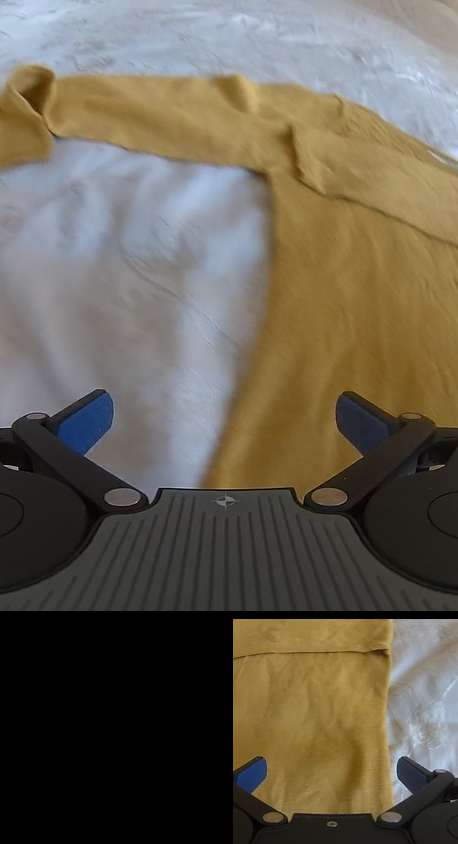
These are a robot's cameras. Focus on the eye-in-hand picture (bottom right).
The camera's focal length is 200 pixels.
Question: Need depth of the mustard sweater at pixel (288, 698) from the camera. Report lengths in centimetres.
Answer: roughly 20.4 cm

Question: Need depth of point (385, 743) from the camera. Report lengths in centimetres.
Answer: roughly 17.8 cm

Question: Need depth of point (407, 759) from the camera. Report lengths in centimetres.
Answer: roughly 11.8 cm

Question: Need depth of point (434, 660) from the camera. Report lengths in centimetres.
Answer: roughly 21.3 cm

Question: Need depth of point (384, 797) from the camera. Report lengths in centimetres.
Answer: roughly 16.0 cm

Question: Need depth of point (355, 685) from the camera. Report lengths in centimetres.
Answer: roughly 20.7 cm

